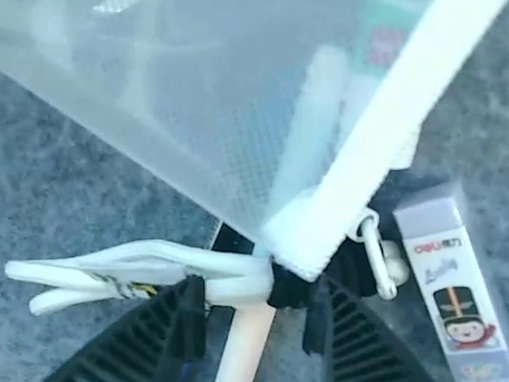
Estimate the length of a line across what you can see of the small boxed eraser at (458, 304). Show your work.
Actual size ≈ 1.7 cm
Edges: (430, 314), (494, 292)
Size in the image = √((494 - 430)² + (314 - 292)²) = 68 px
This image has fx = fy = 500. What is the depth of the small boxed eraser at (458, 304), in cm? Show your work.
Distance from the camera = focal length × actual size / size in the image = 500 × 1.7 / 68 = 12.5 cm
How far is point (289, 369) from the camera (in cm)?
16.9
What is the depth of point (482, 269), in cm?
12.8
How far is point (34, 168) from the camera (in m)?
0.18
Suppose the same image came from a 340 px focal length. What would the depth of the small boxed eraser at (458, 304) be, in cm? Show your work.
Distance from the camera = focal length × actual size / size in the image = 340 × 1.7 / 68 = 8.5 cm
